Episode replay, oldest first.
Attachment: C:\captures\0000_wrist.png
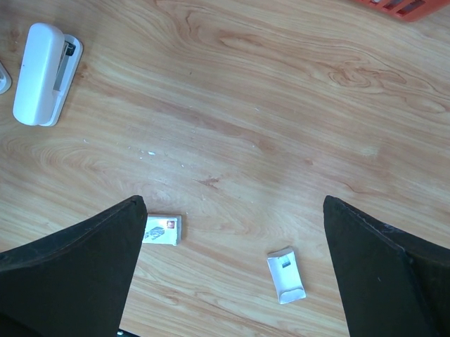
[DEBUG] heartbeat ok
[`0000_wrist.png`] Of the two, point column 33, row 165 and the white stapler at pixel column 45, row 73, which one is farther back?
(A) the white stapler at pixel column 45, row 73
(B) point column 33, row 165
B
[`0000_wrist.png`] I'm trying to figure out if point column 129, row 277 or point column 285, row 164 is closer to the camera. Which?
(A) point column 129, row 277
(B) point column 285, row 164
A
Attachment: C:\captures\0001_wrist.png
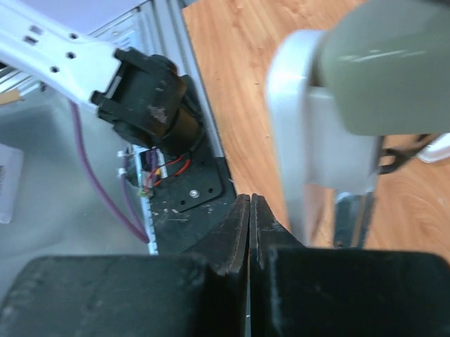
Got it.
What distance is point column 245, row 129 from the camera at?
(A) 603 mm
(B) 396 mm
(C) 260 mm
B
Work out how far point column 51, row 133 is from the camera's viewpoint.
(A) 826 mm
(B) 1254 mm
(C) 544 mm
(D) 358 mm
C
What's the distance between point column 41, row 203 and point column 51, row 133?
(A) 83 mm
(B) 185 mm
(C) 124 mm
C
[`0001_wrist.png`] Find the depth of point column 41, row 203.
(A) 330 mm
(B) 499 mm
B
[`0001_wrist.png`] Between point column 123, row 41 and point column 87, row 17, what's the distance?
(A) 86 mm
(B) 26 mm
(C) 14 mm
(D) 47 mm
A
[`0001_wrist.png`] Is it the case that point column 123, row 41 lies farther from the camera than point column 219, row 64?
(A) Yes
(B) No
A
